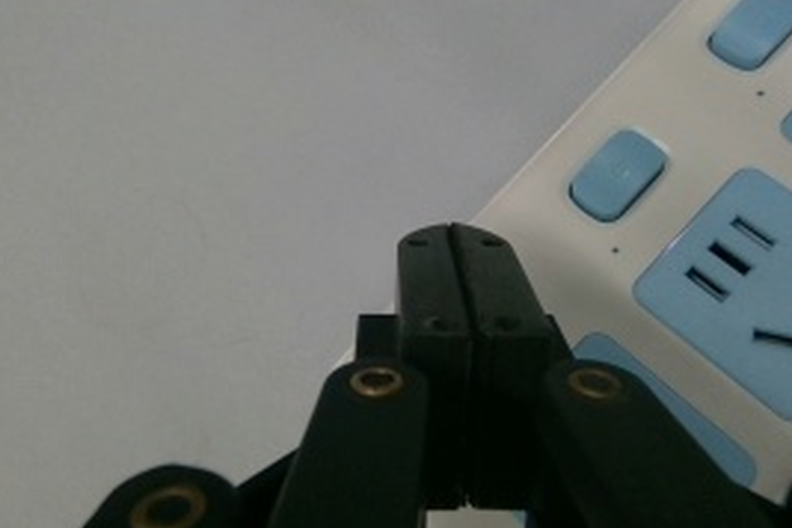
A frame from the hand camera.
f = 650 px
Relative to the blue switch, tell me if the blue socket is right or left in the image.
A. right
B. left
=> A
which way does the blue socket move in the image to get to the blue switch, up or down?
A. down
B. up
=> B
